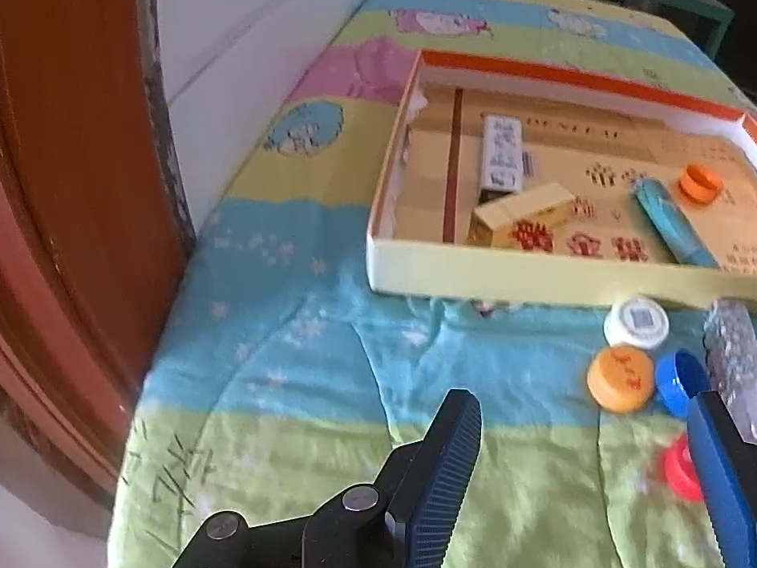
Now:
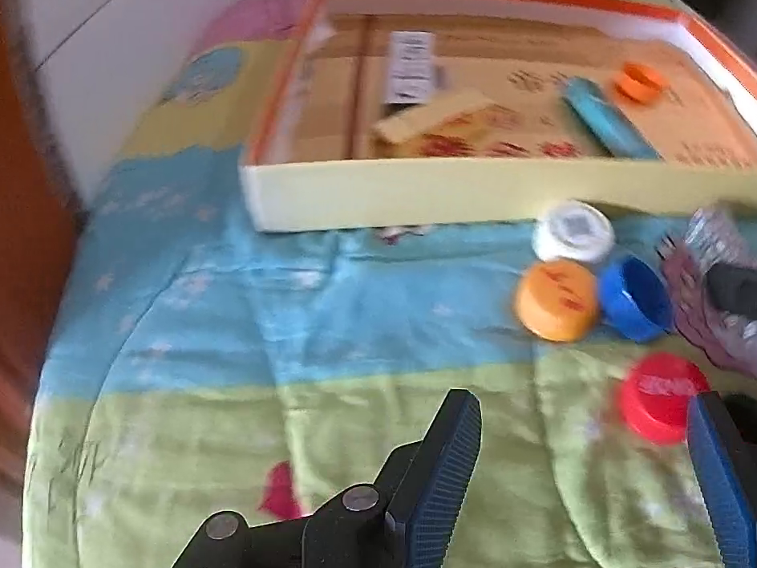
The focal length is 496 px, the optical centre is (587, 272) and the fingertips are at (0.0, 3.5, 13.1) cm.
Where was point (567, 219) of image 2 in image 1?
[633, 312]
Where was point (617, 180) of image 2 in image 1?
[677, 280]
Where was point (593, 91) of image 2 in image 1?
[659, 192]
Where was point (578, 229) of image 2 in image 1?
[642, 321]
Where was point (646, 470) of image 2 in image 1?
[679, 520]
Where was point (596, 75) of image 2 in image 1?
[662, 174]
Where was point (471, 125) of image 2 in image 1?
[554, 215]
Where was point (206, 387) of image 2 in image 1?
[321, 417]
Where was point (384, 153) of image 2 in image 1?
[483, 237]
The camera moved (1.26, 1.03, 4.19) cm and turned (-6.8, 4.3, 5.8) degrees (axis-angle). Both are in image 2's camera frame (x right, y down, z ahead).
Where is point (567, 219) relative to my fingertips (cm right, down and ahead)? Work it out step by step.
Same point in image 1: (633, 312)
Lens distortion: small
With the camera's turn undone = (633, 312) rotated by (6.8, -4.3, -5.8) degrees = (596, 250)
Shift in y = 250 - 219 = 31 px
Pixels from centre = 250 - 272 = -22 px
Depth = (focal length * move down - pixels from centre * move ahead) / shift = (496 * 1.03 - (-22) * 4.19) / 31 = (510.88 - (-92.18)) / 31 = 603.06 / 31 = 19.5 cm
Right of the camera = (x - centre x) * depth / focal length = (567 - 587) * 19.5 / 496 = -0.8 cm
Down from the camera = (y - centre y) * depth / focal length = (219 - 272) * 19.5 / 496 = -2.1 cm
Offset = (right, down, depth) - fingertips = (-0.8, -2.1, 19.5) - (0.0, 3.5, 13.1) = (-0.8, -5.6, 6.4) cm
Between the fingers? no
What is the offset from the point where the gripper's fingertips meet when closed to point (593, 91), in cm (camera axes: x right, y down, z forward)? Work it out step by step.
Same point in image 1: (659, 192)
Lens distortion: too large to triangulate
Depth by eye ~ 26.7 cm
Right of the camera ~ 0.3 cm
Down from the camera ~ -10.2 cm
Offset = (right, down, depth) - fingertips = (0.3, -10.2, 26.7) - (0.0, 3.5, 13.1) = (0.3, -13.7, 13.6) cm
Between the fingers? no
